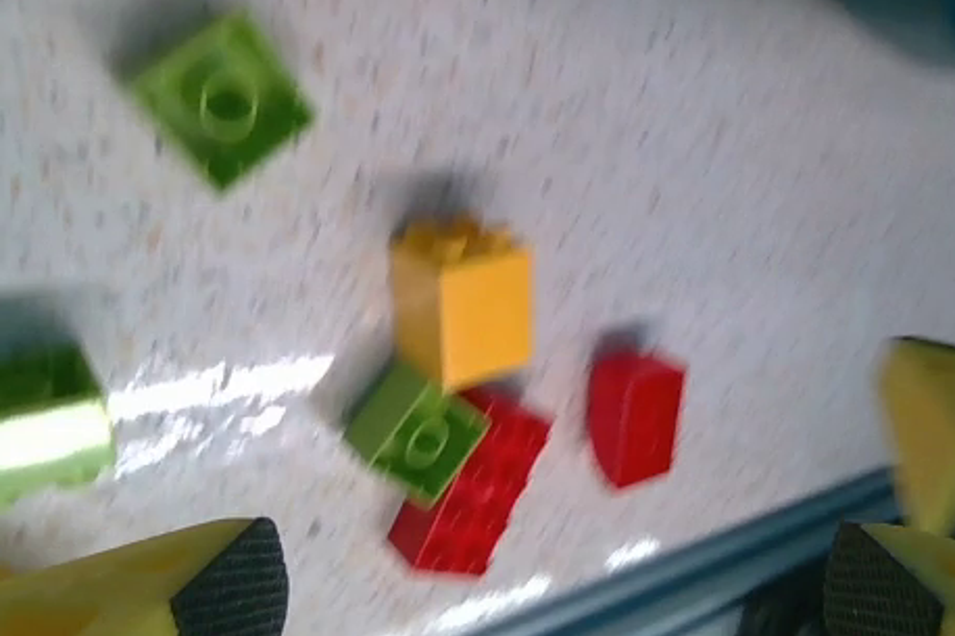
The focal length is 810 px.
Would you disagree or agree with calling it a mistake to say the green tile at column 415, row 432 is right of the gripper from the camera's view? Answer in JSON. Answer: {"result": "agree"}
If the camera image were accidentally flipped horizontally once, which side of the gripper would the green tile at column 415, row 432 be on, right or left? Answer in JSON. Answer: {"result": "right"}
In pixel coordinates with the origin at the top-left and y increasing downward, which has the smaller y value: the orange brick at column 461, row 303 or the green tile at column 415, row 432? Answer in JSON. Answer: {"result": "the orange brick"}
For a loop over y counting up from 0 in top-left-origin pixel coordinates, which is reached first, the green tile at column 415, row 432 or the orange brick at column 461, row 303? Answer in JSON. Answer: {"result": "the orange brick"}
